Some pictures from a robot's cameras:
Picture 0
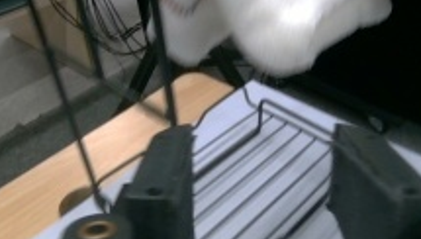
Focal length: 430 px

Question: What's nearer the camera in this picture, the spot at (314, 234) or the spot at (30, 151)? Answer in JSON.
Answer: {"result": "spot at (314, 234)"}

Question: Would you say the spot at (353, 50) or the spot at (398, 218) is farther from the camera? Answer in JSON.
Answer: {"result": "spot at (353, 50)"}

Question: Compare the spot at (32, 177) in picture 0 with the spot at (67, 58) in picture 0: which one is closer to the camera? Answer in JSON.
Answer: {"result": "spot at (32, 177) in picture 0"}

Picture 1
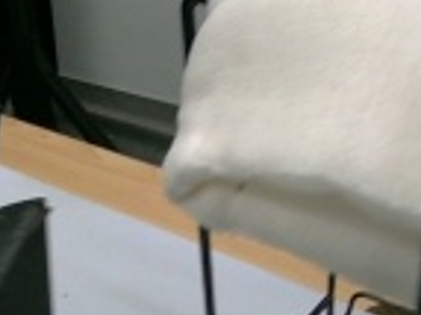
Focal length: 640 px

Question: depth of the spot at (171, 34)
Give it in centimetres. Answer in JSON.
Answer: {"result_cm": 178}

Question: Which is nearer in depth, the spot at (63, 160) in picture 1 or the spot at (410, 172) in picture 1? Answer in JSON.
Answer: {"result": "spot at (410, 172) in picture 1"}

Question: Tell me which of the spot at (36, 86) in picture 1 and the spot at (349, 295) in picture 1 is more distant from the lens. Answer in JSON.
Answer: {"result": "spot at (36, 86) in picture 1"}

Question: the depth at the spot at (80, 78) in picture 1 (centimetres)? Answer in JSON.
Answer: {"result_cm": 207}

